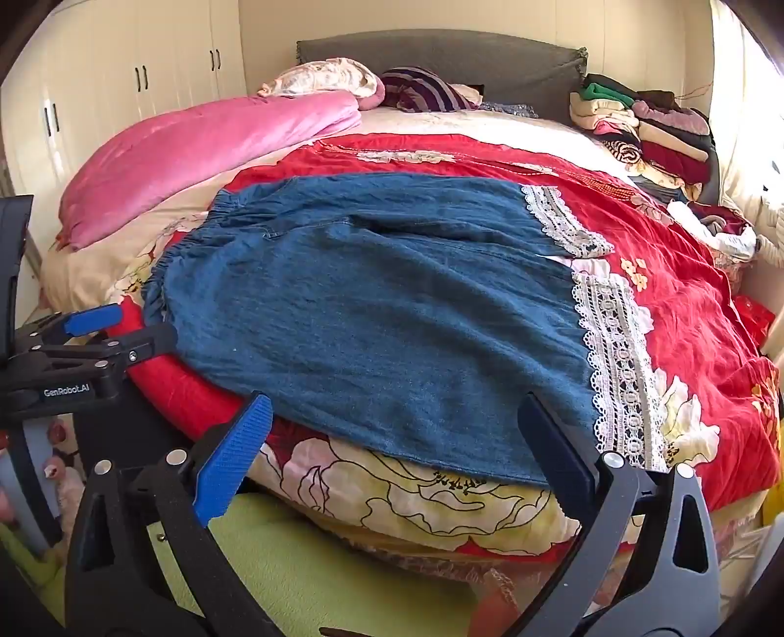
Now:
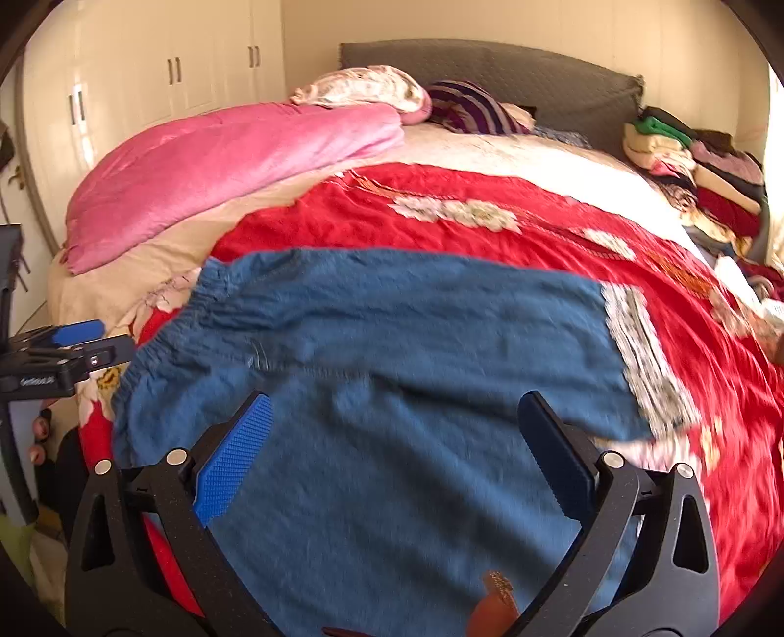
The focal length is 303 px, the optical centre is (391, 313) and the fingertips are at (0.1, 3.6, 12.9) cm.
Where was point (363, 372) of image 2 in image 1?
[344, 217]
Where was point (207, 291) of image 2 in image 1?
[222, 209]
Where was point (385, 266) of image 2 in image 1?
[354, 179]
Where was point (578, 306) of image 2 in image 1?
[500, 196]
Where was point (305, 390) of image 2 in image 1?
[306, 234]
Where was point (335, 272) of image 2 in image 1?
[319, 185]
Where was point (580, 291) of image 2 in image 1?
[501, 188]
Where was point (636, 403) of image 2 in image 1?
[552, 239]
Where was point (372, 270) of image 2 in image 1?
[344, 182]
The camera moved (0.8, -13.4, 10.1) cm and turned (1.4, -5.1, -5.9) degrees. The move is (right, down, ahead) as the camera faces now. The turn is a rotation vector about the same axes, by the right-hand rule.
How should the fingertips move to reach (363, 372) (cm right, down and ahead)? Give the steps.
In image 1: (344, 217)
Lens distortion: small
Corrected for the turn = (344, 217) rotated by (-1.4, 5.1, 5.9) degrees = (381, 223)
Shift in y = 223 - 372 = -149 px
Pixels from centre = 223 - 313 = -90 px
Depth = (focal length * move down - pixels from centre * move ahead) / shift = (303 * (-13.4) - (-90) * 10.1) / (-149) = (-4060.2 - (-909)) / (-149) = -3151.2 / (-149) = 21.1 cm
Right of the camera = (x - centre x) * depth / focal length = (363 - 391) * 21.1 / 303 = -1.9 cm
Down from the camera = (y - centre y) * depth / focal length = (372 - 313) * 21.1 / 303 = 4.1 cm
From the fingertips = (right, down, depth) - fingertips = (-1.9, 4.1, 21.1) - (0.1, 3.6, 12.9) = (-2.0, 0.5, 8.2) cm
Between the fingers? no
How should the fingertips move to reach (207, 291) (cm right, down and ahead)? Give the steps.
In image 1: (222, 209)
Lens distortion: too large to triangulate
Depth: about 27.7 cm
Right of the camera: about -19.6 cm
Down from the camera: about -2.3 cm
From the fingertips = (right, down, depth) - fingertips = (-19.6, -2.3, 27.7) - (0.1, 3.6, 12.9) = (-19.7, -5.9, 14.8) cm
Between the fingers? no
